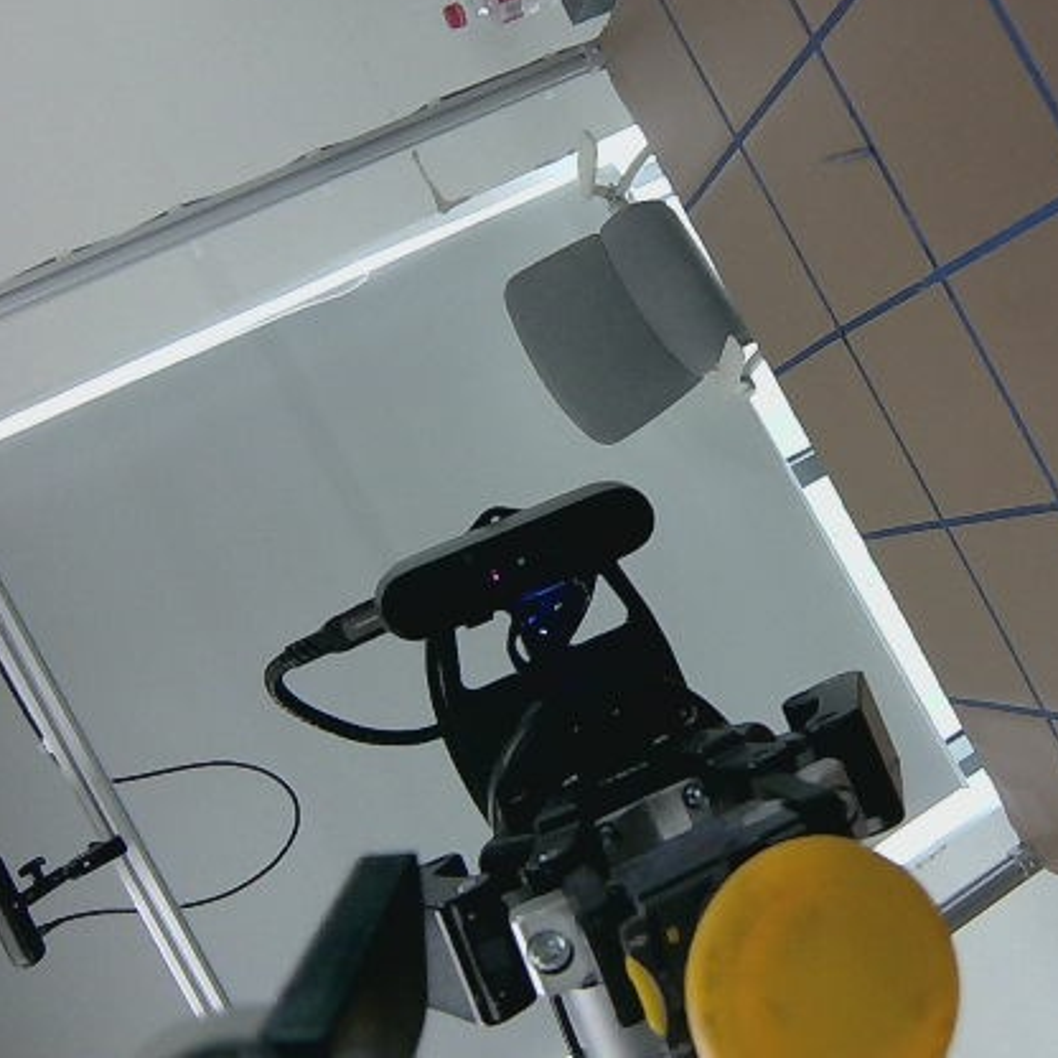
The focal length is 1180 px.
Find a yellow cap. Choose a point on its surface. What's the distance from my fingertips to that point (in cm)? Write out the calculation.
Where the fingertips would meet: at (776, 873), depth ≈ 16.0 cm
Yellow cap: at (822, 954), depth ≈ 17.3 cm
Forward = object depth - fingertip depth = 17.3 - 16.0 = 1.3 cm
Right of the fingertips ≈ 0.8 cm
Down from the fingertips ≈ 1.7 cm
Straight-line distance = √(forward² + right² + down²) = √(1.3² + 0.8² + 1.7²) = 2.3 cm
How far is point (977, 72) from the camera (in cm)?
89.8
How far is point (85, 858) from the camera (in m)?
1.262
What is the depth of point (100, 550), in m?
2.489
